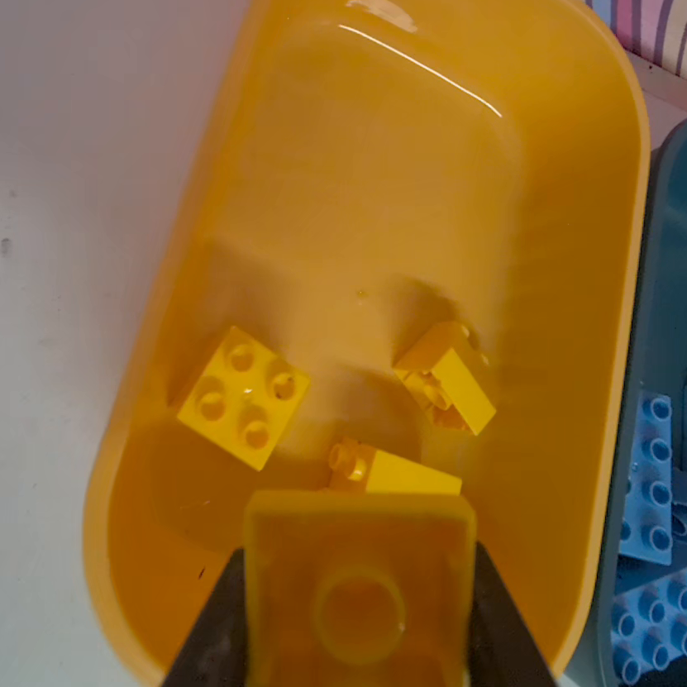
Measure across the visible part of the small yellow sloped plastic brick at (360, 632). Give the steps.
Actual span ≈ 2.8 cm
Endpoints: (248, 632), (466, 632)
Span in the image = 466 - 248 = 218 px
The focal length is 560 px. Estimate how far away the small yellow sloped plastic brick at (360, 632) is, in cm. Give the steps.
Depth = focal length · actual span / span in the image = 560 · 2.8 / 218 = 7.2 cm
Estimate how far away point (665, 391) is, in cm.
29.7
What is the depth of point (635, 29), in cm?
33.6
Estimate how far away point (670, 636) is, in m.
0.225
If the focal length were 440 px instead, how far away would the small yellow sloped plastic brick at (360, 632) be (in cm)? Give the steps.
Depth = focal length · actual span / span in the image = 440 · 2.8 / 218 = 5.7 cm
